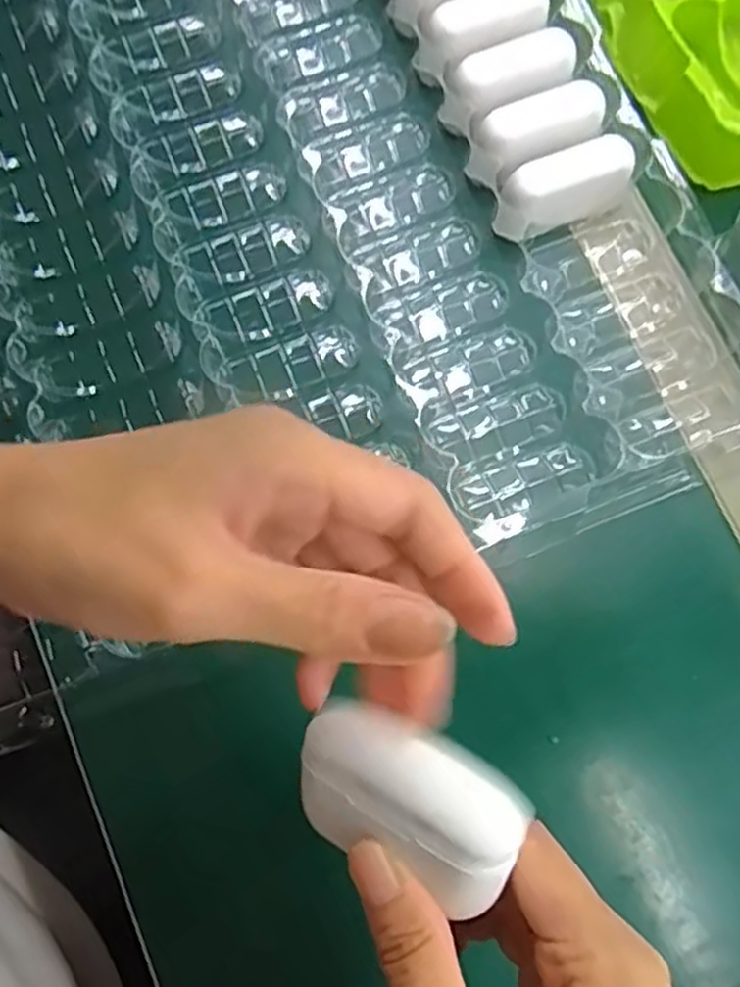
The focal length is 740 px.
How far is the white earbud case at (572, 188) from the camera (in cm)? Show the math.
Edges: (495, 214), (634, 163)
Physical size: about 6.8 cm
Size in pixels = sqrt((634 - 495)^2 + (214 - 163)^2) = 148 px
Depth = focal length * physical size / size in pixels = 740 * 6.8 / 148 = 34.0 cm
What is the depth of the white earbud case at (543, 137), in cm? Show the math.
Edges: (466, 170), (603, 94)
Physical size: about 7.4 cm
Size in pixels = sqrt((603 - 466)^2 + (170 - 94)^2) = 157 px
Depth = focal length * physical size / size in pixels = 740 * 7.4 / 157 = 34.9 cm
